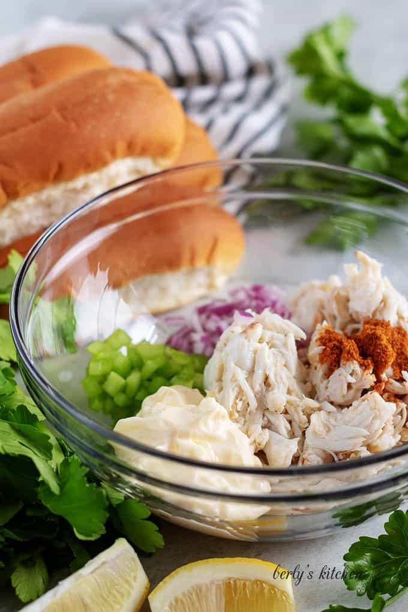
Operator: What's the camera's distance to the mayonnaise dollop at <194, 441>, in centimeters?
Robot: around 49.4 cm
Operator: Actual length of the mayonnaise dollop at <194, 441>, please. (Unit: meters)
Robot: around 0.070 m
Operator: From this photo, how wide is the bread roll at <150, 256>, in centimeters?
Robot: around 5.6 cm
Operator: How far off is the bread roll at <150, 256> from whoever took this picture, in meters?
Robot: around 0.642 m
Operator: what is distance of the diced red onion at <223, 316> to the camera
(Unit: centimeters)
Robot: around 62.3 cm
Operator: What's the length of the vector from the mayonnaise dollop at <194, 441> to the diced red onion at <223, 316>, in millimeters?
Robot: around 141 mm
